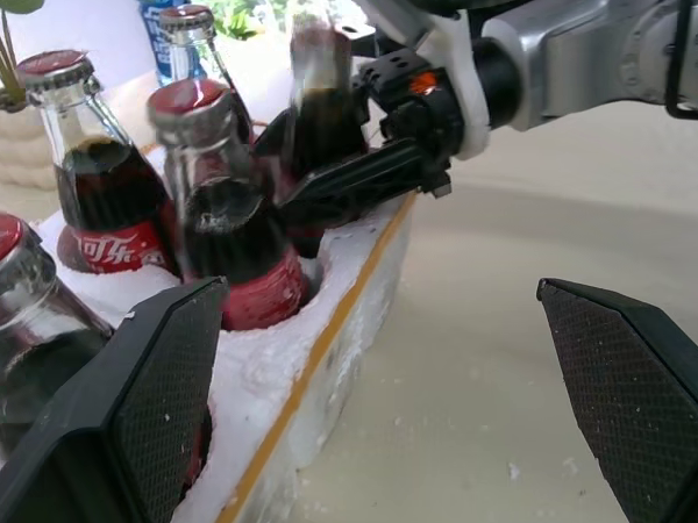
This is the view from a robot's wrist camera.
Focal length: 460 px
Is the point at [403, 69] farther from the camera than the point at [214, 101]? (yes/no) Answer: Yes.
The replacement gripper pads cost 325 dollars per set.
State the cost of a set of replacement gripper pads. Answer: 325 dollars
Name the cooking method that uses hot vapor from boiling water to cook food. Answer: Steaming
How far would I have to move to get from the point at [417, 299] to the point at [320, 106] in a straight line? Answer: 158 mm.
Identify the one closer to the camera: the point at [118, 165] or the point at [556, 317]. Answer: The point at [556, 317].
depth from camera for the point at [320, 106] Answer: 219 mm.
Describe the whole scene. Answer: Glass bottles with red caps and dark liquid stand in a white foam container on the left. A silver and black robot arm reaches in from the upper right toward one of them. The right side is mostly a plain, pale surface, with dark gripper fingers showing at the edges of the view.
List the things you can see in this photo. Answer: Several bottles of dark drink, a white foam holder, a robot arm with a gripper, a pale tabletop, and some greenery are in view.
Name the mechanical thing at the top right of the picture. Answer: A robot arm with a black gripper
